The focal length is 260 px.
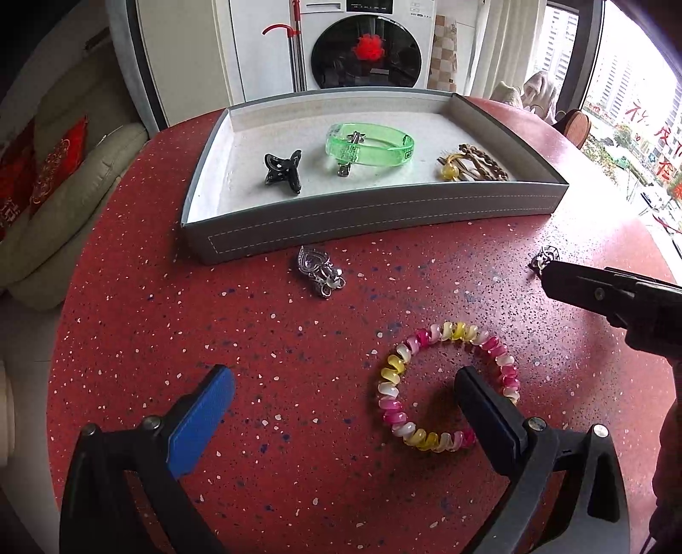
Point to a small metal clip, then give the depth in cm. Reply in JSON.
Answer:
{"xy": [351, 154], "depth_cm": 17.4}

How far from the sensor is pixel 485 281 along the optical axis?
0.144 metres

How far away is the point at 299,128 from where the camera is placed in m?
0.244

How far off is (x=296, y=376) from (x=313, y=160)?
0.568 feet

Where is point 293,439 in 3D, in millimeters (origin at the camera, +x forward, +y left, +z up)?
(102, 22, -66)

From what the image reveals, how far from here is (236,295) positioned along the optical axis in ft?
0.461

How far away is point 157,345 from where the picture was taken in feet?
0.409

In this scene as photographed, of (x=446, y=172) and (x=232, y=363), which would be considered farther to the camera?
(x=446, y=172)

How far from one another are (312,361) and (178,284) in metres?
0.102

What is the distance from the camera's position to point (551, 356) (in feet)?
0.383

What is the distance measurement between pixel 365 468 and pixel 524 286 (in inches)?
5.60

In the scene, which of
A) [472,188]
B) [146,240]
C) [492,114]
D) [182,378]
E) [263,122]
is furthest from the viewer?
[492,114]

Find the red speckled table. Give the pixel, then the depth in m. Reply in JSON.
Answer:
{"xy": [298, 426], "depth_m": 0.106}

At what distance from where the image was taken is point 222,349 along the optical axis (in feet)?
0.408

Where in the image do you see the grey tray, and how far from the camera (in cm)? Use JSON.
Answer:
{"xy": [362, 217], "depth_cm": 14.7}

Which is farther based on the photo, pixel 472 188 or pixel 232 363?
pixel 472 188

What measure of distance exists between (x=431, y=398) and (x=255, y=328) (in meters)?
0.094

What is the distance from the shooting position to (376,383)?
0.115 m

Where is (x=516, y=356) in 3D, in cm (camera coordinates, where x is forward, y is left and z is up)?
(11.9, -9.5, -3.6)

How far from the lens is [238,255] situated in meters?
0.148
